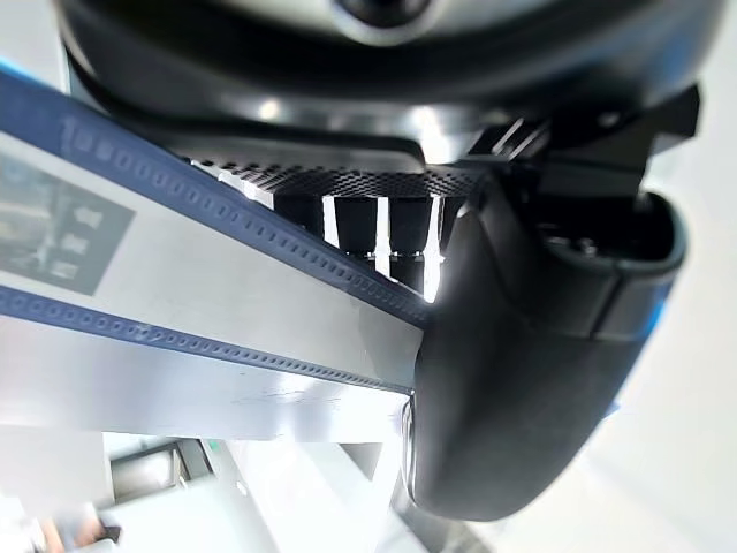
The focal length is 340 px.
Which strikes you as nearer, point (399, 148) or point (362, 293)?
point (399, 148)

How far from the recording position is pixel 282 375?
3.43 inches

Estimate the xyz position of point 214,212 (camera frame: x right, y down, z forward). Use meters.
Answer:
(-0.025, -0.012, 0.052)

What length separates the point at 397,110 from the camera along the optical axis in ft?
0.146

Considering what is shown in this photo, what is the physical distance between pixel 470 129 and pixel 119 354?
0.076 m

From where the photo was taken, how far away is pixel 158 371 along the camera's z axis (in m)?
0.075

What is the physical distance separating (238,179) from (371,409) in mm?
81

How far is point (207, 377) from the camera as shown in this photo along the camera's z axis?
3.20 inches

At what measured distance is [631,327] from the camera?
1.58 inches

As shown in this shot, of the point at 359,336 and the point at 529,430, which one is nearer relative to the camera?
the point at 529,430

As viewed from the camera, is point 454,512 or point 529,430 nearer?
point 529,430

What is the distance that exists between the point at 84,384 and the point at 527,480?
0.090 metres

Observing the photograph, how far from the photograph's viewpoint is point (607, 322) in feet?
0.131

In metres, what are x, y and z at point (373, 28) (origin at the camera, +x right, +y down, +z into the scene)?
(-0.001, -0.029, 0.038)

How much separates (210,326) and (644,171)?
75mm

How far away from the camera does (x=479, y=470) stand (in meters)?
0.060

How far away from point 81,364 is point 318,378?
1.95 inches

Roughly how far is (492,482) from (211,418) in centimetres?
7.6

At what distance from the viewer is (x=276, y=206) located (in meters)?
0.086

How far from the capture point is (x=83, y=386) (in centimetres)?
7.2

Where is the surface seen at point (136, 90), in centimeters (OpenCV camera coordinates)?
(-3.2, -2.6, 4.4)
